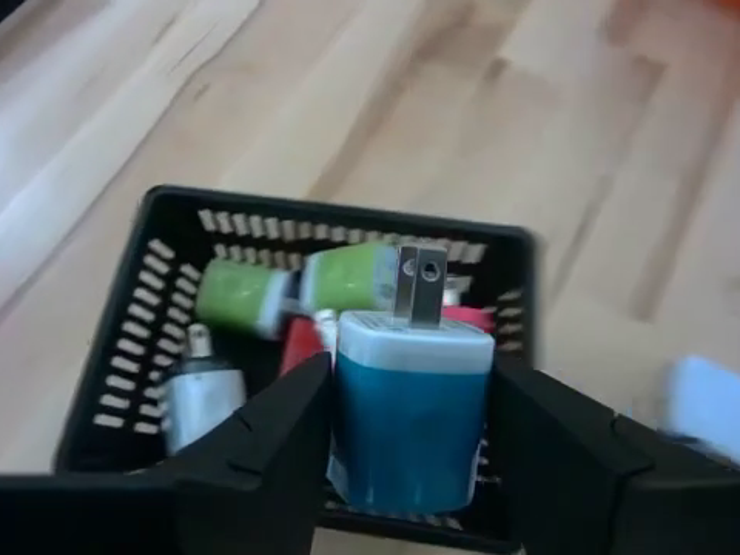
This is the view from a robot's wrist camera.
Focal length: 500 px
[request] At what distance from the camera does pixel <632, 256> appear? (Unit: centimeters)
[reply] Maybe 24.5 centimeters.
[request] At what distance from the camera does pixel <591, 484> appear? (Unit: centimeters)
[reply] Maybe 6.4 centimeters.
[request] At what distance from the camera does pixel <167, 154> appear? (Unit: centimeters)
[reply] Maybe 26.7 centimeters.
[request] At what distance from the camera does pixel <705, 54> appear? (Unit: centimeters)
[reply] Maybe 29.2 centimeters.
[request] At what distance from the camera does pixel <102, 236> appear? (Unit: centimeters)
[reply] Maybe 24.9 centimeters.
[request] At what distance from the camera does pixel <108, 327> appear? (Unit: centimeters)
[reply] Maybe 17.7 centimeters.
